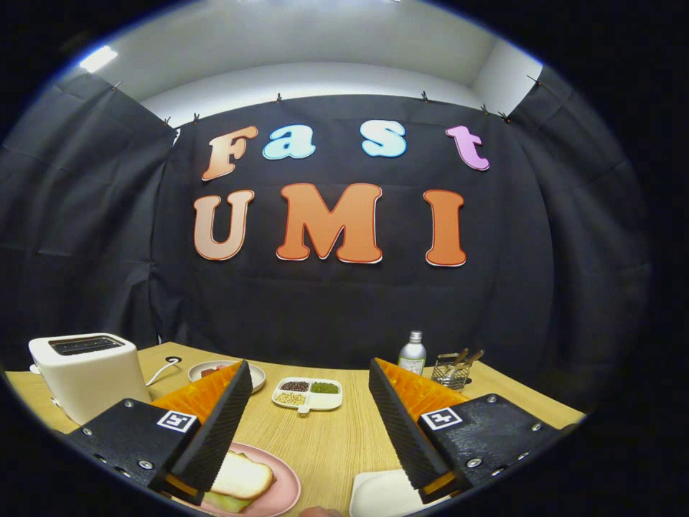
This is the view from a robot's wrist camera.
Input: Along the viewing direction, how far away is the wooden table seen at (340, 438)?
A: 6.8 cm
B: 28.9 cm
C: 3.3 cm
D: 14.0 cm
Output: B
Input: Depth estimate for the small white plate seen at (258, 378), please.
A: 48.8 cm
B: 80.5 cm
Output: A
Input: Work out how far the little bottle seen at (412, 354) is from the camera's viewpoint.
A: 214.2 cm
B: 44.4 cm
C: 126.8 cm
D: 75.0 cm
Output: B
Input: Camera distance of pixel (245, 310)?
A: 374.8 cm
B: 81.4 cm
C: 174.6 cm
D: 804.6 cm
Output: B
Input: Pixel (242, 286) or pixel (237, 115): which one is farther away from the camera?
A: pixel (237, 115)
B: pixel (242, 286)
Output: A
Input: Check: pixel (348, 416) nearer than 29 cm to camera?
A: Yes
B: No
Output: B
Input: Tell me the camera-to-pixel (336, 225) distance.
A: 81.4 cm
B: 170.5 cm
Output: A
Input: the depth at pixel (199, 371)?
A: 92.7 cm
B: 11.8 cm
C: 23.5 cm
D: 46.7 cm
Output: D
